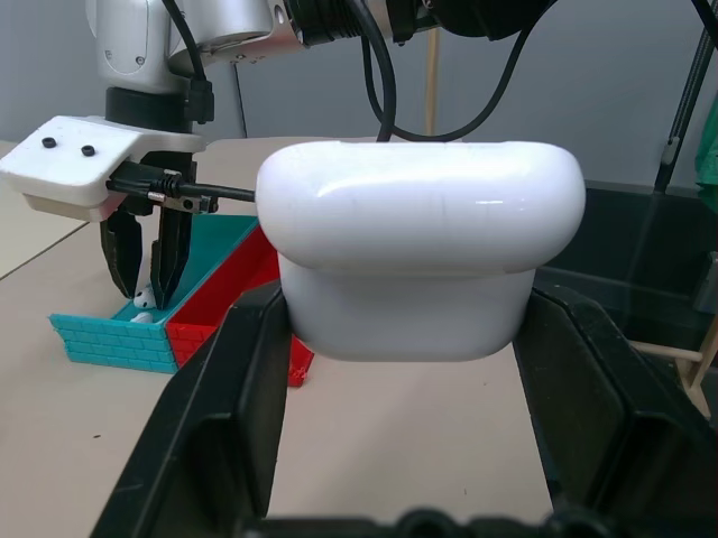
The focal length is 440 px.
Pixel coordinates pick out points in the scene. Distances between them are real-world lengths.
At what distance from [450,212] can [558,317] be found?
0.03 metres

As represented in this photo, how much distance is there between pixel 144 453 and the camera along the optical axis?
59 millimetres

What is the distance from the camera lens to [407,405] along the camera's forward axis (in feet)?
0.71

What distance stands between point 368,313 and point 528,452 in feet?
0.47

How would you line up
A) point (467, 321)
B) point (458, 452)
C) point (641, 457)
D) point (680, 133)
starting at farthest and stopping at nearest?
point (680, 133), point (458, 452), point (467, 321), point (641, 457)

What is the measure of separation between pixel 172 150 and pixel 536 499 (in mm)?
247

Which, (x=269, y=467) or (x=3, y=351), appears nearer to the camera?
(x=269, y=467)

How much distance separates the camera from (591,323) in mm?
73

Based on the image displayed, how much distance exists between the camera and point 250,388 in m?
0.07

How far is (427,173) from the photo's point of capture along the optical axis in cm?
6.7

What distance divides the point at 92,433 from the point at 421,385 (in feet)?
0.52

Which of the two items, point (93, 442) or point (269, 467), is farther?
point (93, 442)

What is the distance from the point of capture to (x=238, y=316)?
79 millimetres

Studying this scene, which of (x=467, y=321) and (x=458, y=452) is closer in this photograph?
(x=467, y=321)

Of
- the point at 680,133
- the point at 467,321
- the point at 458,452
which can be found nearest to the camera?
the point at 467,321

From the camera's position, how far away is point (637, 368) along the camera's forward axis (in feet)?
0.21

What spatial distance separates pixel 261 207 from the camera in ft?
0.23

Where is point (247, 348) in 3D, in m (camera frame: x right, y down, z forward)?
(-0.018, 0.012, 0.071)

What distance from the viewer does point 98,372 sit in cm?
24.0

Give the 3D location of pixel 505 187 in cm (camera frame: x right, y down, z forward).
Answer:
(2.2, -1.3, 6.6)

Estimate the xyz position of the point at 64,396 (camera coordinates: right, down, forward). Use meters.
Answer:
(-0.153, 0.065, 0.225)

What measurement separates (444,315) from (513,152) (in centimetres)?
3.2

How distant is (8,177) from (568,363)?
0.762 feet
